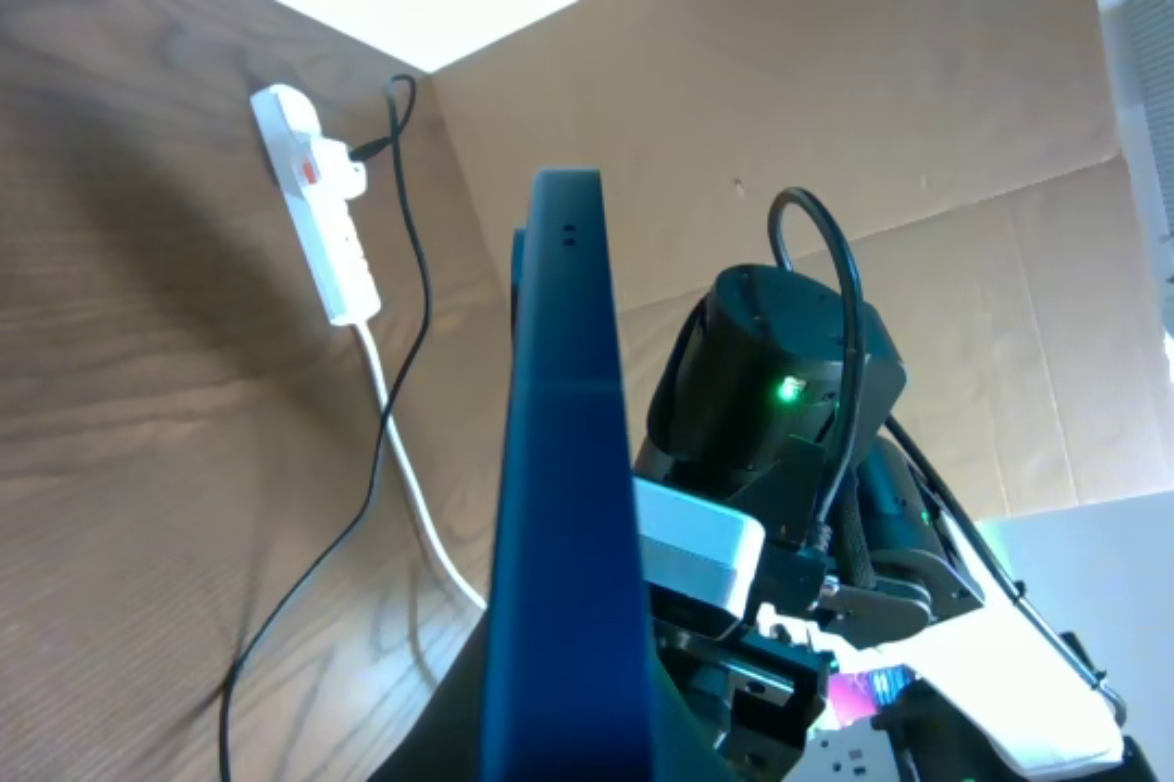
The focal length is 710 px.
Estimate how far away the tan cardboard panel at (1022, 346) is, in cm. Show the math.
True size: about 39.1 cm
Edge pixels: (987, 203), (1063, 506)
Apparent size = sqrt((1063 - 987)^2 + (506 - 203)^2) = 312 px
Distance from the camera = focal length * true size / apparent size = 710 * 39.1 / 312 = 89.0 cm
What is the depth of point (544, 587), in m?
0.067
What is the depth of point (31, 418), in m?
0.345
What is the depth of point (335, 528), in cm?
54.4
